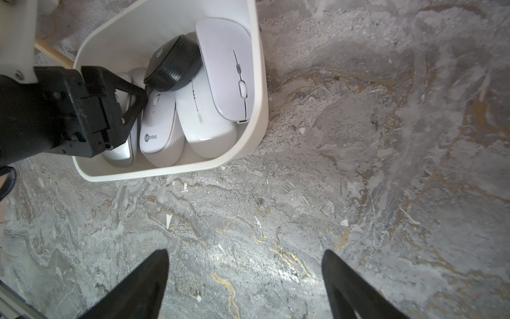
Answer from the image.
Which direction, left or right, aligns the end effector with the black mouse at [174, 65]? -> left
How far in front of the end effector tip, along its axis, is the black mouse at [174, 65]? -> roughly 5.1 inches
